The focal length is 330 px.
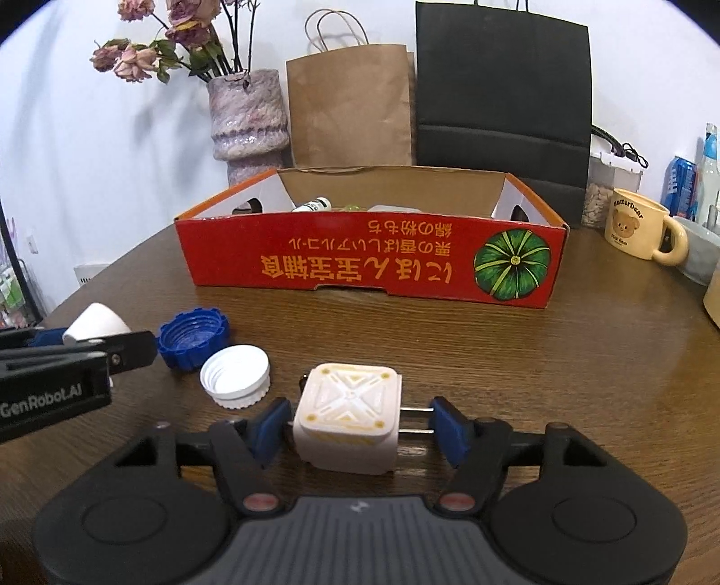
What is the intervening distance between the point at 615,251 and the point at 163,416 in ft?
1.709

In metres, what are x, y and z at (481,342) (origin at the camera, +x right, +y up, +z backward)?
(0.081, -0.012, -0.215)

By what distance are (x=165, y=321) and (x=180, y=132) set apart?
562 mm

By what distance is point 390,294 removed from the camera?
0.874ft

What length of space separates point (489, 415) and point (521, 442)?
0.279 ft

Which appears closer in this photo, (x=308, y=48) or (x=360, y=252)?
(x=360, y=252)

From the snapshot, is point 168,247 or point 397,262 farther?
point 168,247

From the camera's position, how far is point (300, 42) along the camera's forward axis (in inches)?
16.81

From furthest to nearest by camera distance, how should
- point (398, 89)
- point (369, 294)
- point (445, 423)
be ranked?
point (398, 89) > point (369, 294) > point (445, 423)

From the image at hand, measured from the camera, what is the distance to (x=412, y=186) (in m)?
0.418

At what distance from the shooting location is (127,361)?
125 mm

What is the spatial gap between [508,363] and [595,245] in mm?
306

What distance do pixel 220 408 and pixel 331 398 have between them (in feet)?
0.265

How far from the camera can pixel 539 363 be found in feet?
0.638

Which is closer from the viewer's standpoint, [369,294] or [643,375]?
[643,375]

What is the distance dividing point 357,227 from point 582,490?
215mm

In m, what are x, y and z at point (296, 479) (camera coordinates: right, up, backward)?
(-0.030, -0.071, -0.141)

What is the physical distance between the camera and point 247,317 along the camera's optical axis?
25.4cm

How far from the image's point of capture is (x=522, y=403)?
0.557ft

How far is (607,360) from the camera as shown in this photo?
19.0 cm

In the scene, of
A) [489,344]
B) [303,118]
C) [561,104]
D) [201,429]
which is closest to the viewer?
[201,429]

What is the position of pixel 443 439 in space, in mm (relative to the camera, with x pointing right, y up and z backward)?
(30, -42, -114)

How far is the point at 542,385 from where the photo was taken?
0.586ft
